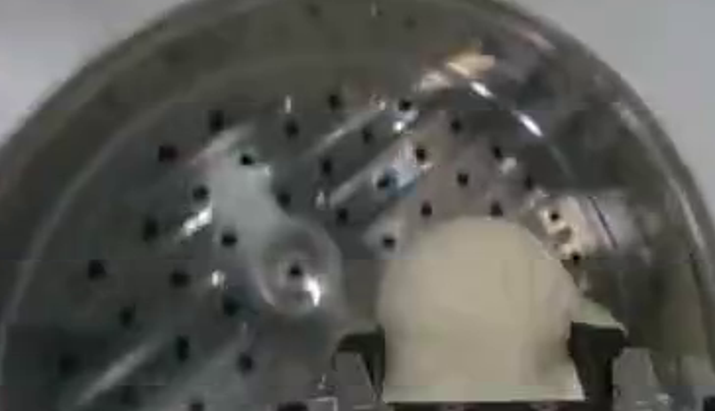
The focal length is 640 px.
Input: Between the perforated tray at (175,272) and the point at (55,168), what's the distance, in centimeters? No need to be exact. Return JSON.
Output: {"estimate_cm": 6}
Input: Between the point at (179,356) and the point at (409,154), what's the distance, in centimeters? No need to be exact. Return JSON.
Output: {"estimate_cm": 13}
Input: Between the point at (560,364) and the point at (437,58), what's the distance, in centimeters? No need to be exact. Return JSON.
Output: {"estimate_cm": 16}
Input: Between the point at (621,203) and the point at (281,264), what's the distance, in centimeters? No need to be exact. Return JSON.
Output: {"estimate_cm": 16}
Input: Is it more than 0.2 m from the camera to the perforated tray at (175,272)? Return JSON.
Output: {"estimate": true}
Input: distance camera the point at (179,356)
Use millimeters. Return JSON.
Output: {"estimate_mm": 274}
